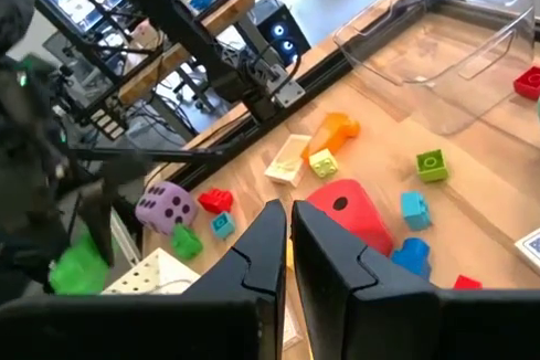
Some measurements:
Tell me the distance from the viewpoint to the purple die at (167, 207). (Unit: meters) 0.640 meters
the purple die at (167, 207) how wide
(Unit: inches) 4.1 inches
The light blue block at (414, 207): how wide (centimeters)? 2.8 centimeters
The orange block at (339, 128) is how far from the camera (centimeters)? 56.8 centimeters
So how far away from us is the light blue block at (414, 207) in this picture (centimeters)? 39.7 centimeters
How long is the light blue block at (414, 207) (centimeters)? 4.5 centimeters
